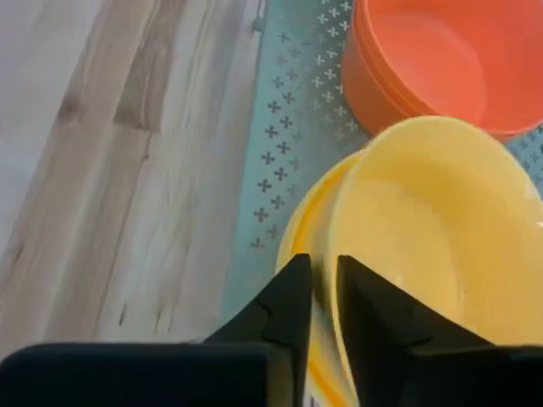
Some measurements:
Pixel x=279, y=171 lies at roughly 20.1 centimeters from the camera.
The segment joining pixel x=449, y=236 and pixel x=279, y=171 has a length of 9.1 centimeters.
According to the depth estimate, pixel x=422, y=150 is 14.0 centimeters from the camera.
